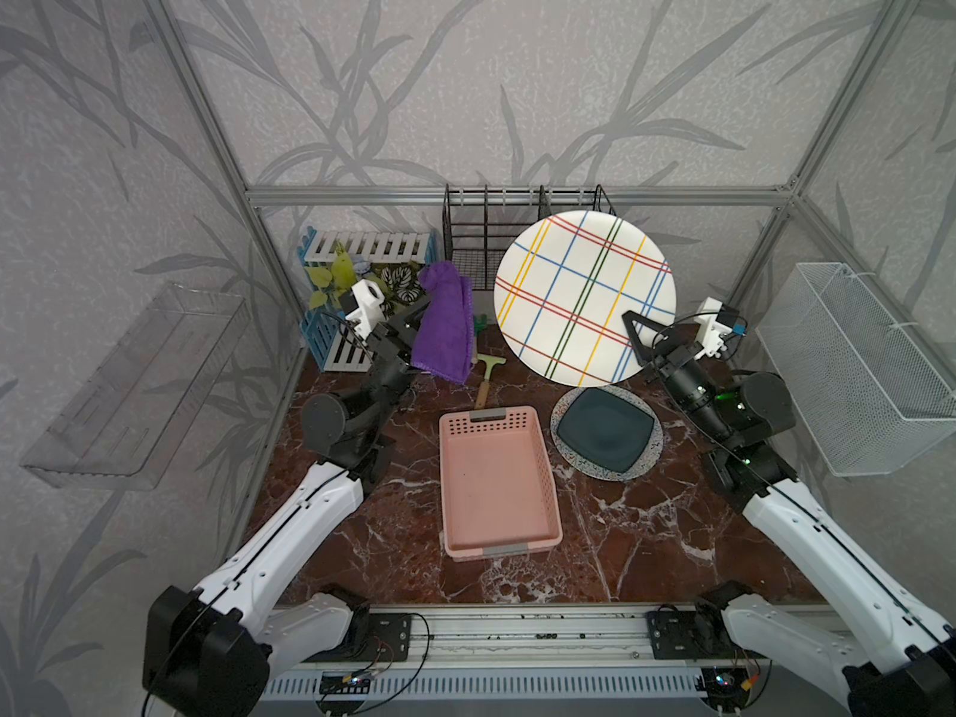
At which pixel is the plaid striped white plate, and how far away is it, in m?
(568, 282), 0.624 m
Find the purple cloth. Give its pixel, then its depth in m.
(443, 341), 0.510 m
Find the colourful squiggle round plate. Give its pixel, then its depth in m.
(601, 432), 0.975 m
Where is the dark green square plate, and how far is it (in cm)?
(605, 429), 97.8 cm
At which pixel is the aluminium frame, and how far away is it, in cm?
(754, 196), 96.1 cm
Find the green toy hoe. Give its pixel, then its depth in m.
(484, 387), 1.064 m
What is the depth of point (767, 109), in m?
0.852
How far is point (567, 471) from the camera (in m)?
0.952
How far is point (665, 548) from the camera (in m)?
0.850
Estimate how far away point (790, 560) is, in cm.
49.6
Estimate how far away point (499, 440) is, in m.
0.996
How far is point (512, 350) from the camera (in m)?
0.601
